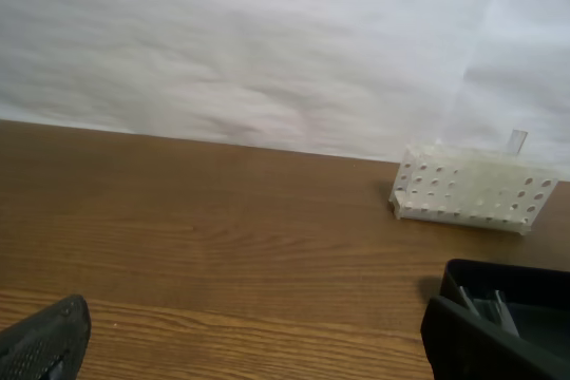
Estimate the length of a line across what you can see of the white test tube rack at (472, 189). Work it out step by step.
True size: about 19.1 cm
Edges: (399, 167), (554, 187)
Apparent size = sqrt((554 - 399)^2 + (187 - 167)^2) = 156 px
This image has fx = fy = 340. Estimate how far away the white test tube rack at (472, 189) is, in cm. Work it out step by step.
Distance from the camera = focal length * true size / apparent size = 340 * 19.1 / 156 = 41.6 cm
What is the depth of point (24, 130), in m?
0.62
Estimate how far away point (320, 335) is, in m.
0.30
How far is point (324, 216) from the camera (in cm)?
46.2
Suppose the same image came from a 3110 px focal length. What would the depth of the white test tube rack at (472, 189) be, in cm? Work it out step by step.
Distance from the camera = focal length * true size / apparent size = 3110 * 19.1 / 156 = 380.8 cm
